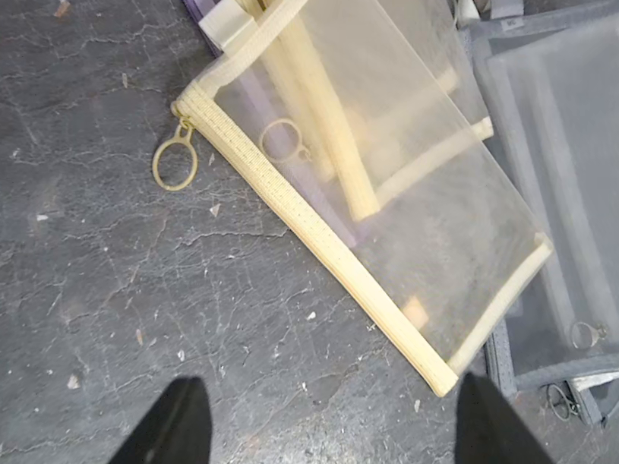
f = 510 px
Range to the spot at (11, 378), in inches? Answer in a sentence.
The spot at (11, 378) has a depth from the camera of 8.7 inches.
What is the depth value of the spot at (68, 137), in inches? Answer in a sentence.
From the viewpoint of this photo, the spot at (68, 137) is 9.2 inches away.
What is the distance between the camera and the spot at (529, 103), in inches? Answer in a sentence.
Measured from the camera, the spot at (529, 103) is 13.0 inches away.
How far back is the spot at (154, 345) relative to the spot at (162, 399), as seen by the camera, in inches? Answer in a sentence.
Along the optical axis, the spot at (154, 345) is offset behind the spot at (162, 399) by 6.4 inches.
